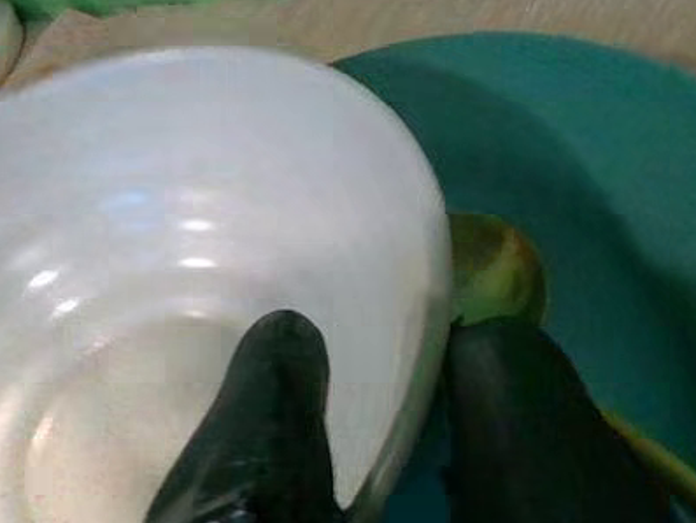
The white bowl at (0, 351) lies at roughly 0.16 m from the camera.
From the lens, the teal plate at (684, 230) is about 0.12 m away.
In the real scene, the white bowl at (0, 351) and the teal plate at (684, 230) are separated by 0.15 m, point to point.
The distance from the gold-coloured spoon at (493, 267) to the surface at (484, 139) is 0.05 m.
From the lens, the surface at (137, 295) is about 0.17 m away.
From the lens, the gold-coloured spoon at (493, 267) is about 0.13 m away.
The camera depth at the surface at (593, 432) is 0.07 m.
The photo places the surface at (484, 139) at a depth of 0.16 m.
